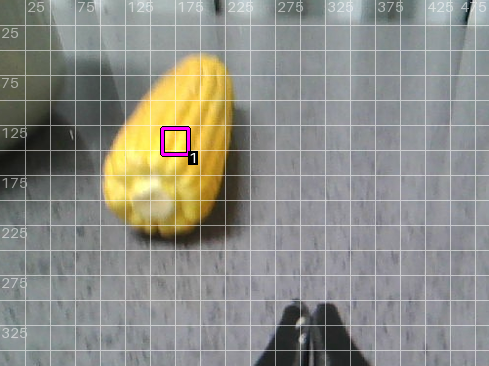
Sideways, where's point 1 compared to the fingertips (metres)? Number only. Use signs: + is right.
-0.060
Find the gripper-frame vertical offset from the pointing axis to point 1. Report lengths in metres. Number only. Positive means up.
0.024
